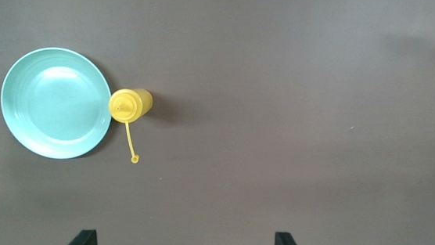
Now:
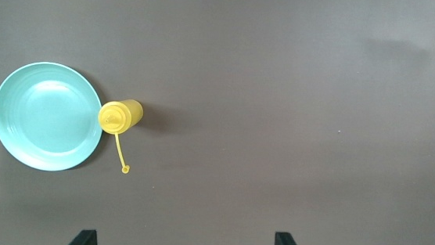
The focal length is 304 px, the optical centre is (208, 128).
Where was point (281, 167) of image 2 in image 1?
[291, 163]
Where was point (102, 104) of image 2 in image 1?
[111, 92]
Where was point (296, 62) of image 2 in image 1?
[310, 55]
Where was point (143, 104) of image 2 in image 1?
[153, 93]
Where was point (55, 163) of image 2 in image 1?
[62, 151]
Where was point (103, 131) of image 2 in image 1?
[113, 120]
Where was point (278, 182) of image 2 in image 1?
[287, 178]
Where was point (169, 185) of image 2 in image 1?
[176, 177]
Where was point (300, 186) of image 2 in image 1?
[309, 182]
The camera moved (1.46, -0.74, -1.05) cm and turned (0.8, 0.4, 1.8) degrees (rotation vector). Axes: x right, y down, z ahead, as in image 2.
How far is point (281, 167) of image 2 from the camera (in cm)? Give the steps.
Same point in image 1: (291, 163)
Lens distortion: small
With the camera's turn undone = (291, 163) rotated by (-0.8, -0.4, -1.8) degrees = (290, 165)
Parallax in x = 290 − 281 = 9 px, too small to triangulate
Depth ≈ 59.8 cm
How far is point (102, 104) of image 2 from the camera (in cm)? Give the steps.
Same point in image 1: (111, 92)
Lens distortion: small
With the camera's turn undone = (111, 92) rotated by (-0.8, -0.4, -1.8) degrees = (108, 99)
Parallax in x = 108 − 102 = 6 px, too small to triangulate
Depth ≈ 57.2 cm
